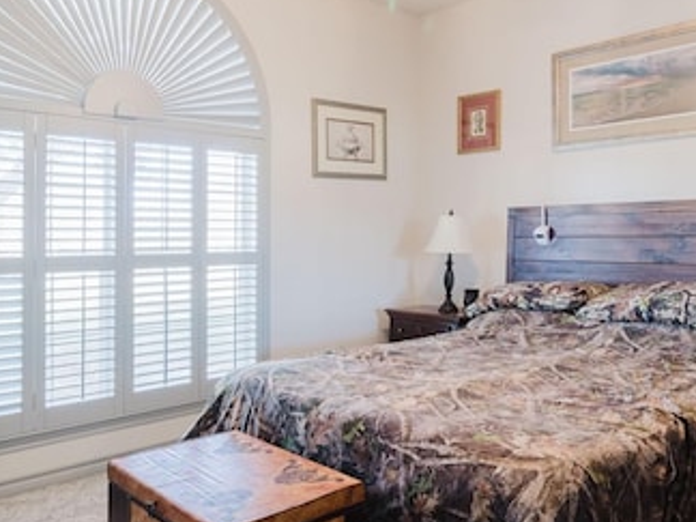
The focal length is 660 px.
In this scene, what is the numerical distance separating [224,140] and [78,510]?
2.01 m

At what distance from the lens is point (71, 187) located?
3256 millimetres

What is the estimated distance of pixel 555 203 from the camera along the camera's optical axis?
4.01 m

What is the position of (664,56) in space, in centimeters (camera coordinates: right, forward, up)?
(173, 349, 111)

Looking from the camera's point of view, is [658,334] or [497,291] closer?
[658,334]

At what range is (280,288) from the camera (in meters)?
4.05

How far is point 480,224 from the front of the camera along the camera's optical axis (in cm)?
444

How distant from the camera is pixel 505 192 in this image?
428 centimetres

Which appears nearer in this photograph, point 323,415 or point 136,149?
point 323,415

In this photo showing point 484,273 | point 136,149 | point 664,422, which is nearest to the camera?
point 664,422

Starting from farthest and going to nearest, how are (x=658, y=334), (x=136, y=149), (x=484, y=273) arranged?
(x=484, y=273) → (x=136, y=149) → (x=658, y=334)

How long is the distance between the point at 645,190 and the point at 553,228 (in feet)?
1.85

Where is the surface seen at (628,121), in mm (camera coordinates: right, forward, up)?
(1588, 3647, 792)

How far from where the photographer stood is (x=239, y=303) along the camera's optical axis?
3.89 m

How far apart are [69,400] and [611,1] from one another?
3613mm

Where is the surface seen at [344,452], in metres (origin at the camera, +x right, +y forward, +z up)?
(-0.01, 1.98, -0.57)

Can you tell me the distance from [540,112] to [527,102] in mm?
124

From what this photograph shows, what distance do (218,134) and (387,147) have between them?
1.33 m

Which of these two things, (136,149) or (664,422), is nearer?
(664,422)

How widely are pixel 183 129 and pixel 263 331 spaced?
1.26 m

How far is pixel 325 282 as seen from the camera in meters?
4.28

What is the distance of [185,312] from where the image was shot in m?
3.67

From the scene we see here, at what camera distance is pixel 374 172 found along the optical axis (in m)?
4.53
